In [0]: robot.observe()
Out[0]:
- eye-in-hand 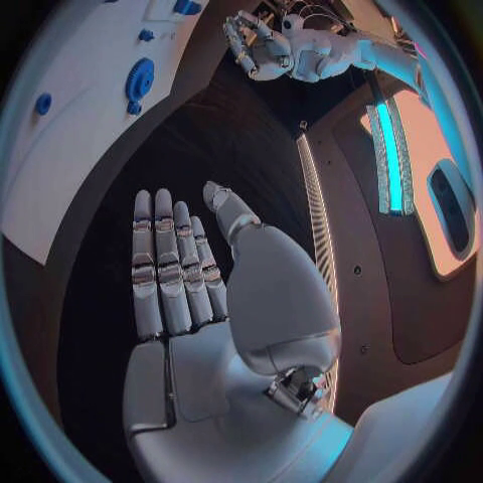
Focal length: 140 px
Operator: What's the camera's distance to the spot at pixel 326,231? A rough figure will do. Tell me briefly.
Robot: The spot at pixel 326,231 sits about 162 centimeters away.
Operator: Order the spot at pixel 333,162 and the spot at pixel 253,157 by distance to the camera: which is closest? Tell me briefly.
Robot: The spot at pixel 253,157 sits closer.
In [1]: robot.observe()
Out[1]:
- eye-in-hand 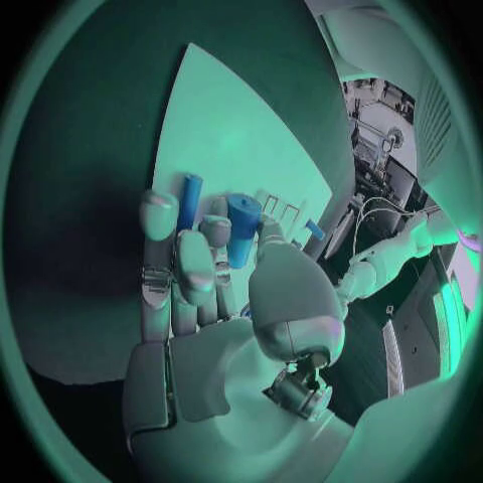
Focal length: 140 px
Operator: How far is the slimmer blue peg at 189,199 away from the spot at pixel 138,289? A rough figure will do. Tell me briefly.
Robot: I'd say 10 centimeters.
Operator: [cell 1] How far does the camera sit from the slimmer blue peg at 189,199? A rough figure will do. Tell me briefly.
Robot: It's 9 centimeters away.
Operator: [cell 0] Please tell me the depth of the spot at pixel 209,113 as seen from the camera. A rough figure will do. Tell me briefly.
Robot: 107 centimeters or so.
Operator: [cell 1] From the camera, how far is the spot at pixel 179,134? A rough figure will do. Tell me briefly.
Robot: Around 8 centimeters.
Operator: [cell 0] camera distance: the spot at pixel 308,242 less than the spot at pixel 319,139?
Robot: Yes
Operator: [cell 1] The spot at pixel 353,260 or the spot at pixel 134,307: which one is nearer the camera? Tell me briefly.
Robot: The spot at pixel 134,307, I think.
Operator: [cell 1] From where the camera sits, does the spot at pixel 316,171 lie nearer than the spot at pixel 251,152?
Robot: No
